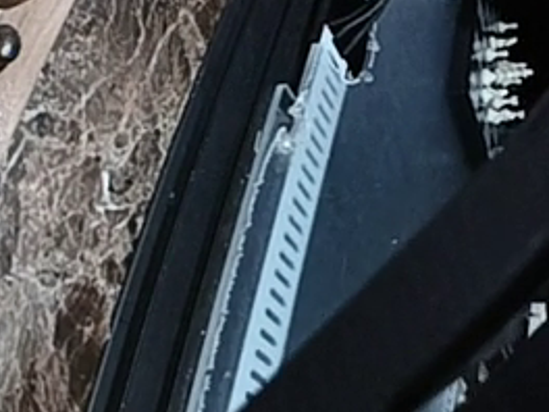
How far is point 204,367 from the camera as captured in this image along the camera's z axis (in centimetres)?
30.5

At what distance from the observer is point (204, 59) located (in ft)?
1.05

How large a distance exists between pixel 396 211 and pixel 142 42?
11.90 inches

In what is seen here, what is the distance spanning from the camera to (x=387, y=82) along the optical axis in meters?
0.53

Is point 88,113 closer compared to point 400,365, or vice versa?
point 400,365

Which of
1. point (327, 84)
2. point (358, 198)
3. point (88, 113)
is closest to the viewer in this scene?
point (88, 113)

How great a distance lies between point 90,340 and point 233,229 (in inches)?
4.16

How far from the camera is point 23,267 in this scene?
223mm

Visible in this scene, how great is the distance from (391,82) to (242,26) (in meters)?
0.21

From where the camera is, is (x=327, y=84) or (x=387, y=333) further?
(x=327, y=84)

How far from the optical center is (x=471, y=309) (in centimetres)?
5.4

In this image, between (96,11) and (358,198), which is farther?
(358,198)

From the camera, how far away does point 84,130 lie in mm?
251

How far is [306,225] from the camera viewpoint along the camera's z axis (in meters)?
0.40

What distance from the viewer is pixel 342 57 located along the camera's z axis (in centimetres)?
46.0

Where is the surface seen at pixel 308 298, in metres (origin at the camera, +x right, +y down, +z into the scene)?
(0.019, 0.052, 0.399)

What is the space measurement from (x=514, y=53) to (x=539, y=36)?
40mm

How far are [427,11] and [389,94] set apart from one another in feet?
0.50

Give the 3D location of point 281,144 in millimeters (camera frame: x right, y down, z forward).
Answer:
(4, -32, 371)

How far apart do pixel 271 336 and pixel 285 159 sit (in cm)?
9.4

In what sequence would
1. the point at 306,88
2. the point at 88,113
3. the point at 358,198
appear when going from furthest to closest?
1. the point at 358,198
2. the point at 306,88
3. the point at 88,113

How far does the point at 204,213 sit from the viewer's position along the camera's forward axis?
318mm

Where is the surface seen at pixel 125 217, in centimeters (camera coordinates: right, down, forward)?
(-5.7, 0.4, 27.1)
